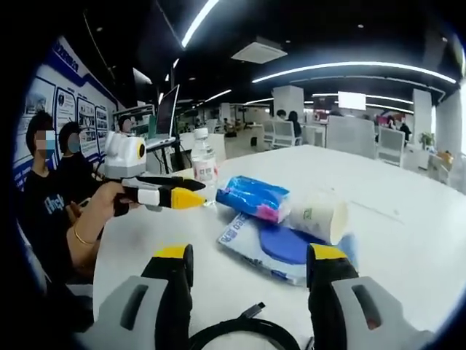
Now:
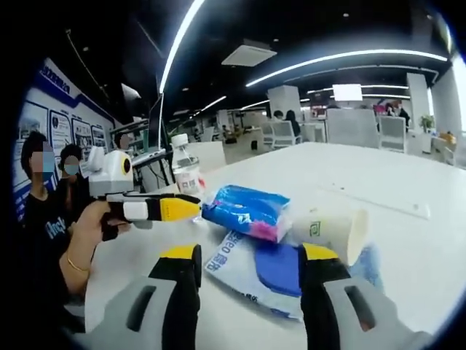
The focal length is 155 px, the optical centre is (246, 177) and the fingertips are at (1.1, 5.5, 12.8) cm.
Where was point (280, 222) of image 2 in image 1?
[280, 208]
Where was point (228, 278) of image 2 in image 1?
[238, 247]
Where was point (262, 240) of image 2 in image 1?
[265, 221]
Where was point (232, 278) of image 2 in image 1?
[241, 248]
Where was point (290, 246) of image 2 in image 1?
[288, 228]
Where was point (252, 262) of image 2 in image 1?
[257, 237]
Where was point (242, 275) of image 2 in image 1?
[249, 246]
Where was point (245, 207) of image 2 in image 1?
[252, 194]
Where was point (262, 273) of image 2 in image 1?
[265, 245]
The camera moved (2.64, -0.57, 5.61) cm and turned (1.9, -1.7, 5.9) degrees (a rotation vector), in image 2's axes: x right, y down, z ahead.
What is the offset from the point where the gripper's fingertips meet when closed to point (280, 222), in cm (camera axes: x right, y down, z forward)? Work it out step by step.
In image 1: (280, 208)
Lens distortion: too large to triangulate
Depth: about 18.4 cm
Right of the camera: about 4.1 cm
Down from the camera: about 5.5 cm
Offset = (right, down, depth) - fingertips = (4.1, 5.5, 18.4) - (1.1, 5.5, 12.8) = (3.0, 0.0, 5.6) cm
Between the fingers? no
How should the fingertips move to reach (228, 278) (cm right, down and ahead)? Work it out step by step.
In image 1: (238, 247)
Lens distortion: too large to triangulate
Depth: about 15.1 cm
Right of the camera: about -2.2 cm
Down from the camera: about 11.5 cm
Offset = (right, down, depth) - fingertips = (-2.2, 11.5, 15.1) - (1.1, 5.5, 12.8) = (-3.3, 6.0, 2.3) cm
Between the fingers? no
